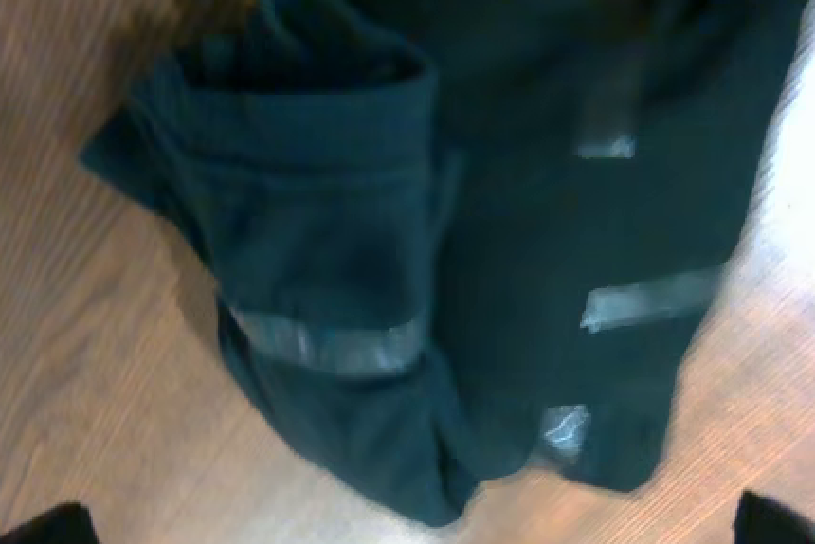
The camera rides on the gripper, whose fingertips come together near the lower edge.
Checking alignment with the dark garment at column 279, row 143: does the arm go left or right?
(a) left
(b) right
(a) left
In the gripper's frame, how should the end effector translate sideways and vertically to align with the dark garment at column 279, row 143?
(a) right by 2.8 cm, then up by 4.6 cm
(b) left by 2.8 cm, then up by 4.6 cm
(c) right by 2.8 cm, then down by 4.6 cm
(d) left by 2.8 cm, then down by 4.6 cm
(b) left by 2.8 cm, then up by 4.6 cm
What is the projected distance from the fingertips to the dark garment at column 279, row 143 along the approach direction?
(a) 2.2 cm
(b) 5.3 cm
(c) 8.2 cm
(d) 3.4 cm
(c) 8.2 cm
